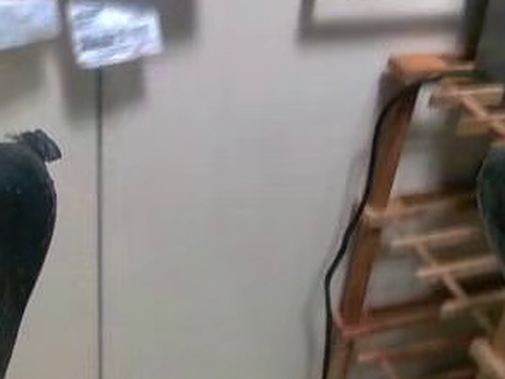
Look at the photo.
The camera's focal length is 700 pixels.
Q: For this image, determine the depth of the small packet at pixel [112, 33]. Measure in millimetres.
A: Around 577 mm
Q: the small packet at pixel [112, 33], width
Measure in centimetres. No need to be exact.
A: Around 5 cm
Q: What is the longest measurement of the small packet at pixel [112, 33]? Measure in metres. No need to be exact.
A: Around 0.08 m
